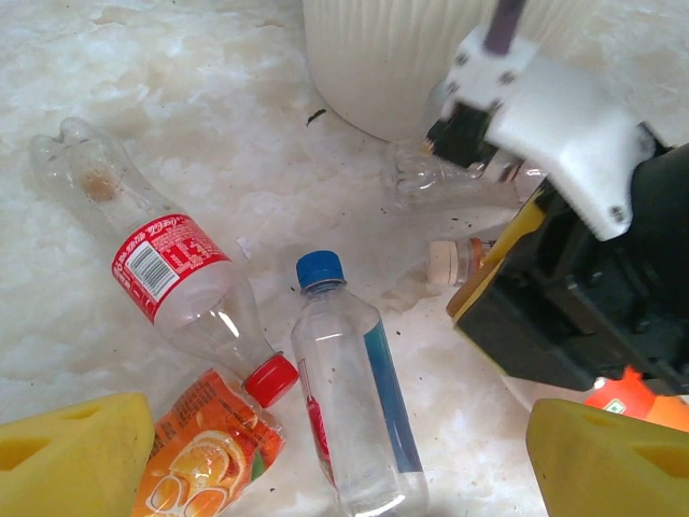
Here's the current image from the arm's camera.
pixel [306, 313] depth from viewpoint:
26.8 centimeters
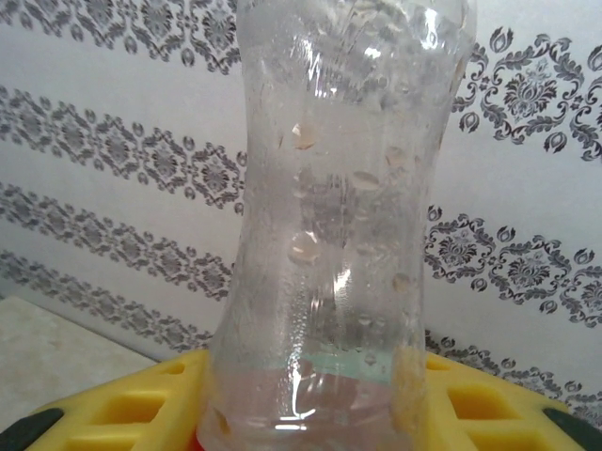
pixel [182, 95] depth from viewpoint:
34.1 centimeters
